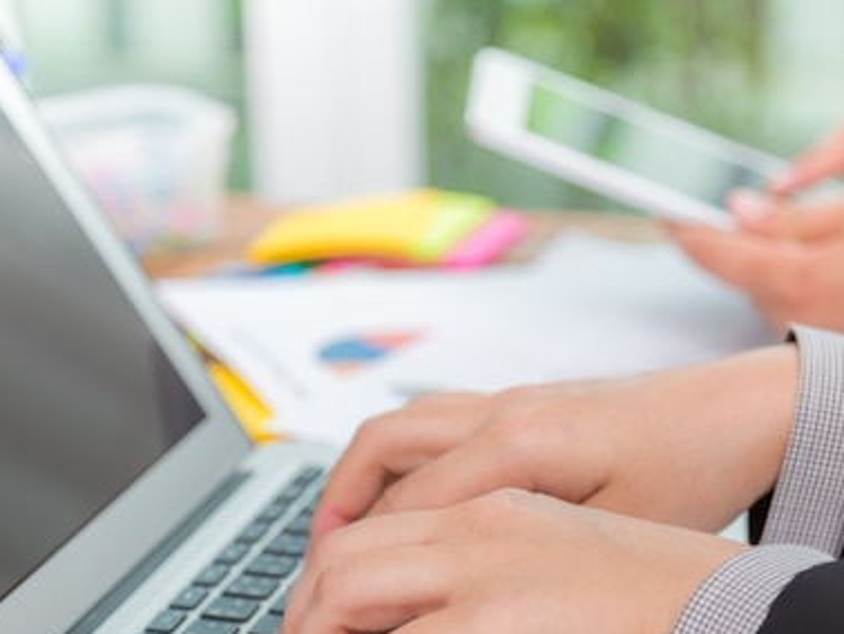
What is the true length of the yellow sticky note at pixel 371,228, not its size in pixels?
0.4 feet
